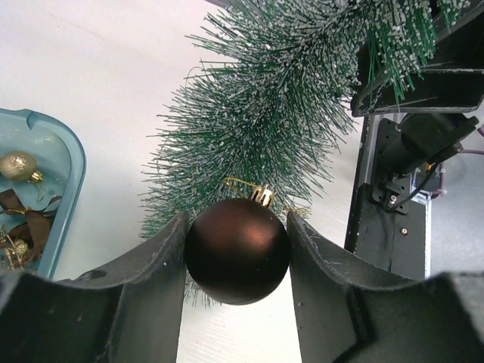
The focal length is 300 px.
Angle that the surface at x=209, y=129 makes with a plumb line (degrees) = 28
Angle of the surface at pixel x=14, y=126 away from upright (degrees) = 11
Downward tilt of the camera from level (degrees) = 60
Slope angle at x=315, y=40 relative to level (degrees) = 72
